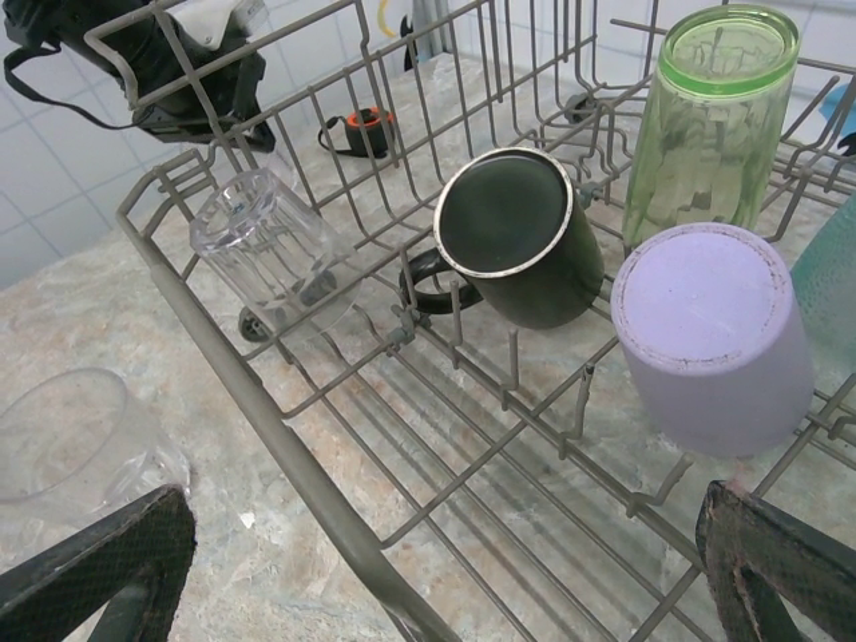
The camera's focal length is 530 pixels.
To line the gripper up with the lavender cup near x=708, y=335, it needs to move 9.4 cm right.
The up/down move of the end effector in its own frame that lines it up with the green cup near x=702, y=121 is 5.0 cm up.
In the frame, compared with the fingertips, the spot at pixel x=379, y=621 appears lower.
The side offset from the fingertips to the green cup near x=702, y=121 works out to 13.0 cm right.
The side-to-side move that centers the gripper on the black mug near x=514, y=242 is 3.9 cm right.
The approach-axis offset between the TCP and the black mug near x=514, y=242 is 20.1 cm.
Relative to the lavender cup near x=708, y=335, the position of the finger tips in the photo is lower.
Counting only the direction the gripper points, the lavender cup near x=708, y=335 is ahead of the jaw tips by 9.5 cm.
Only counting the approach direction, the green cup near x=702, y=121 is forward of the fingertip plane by 20.9 cm.
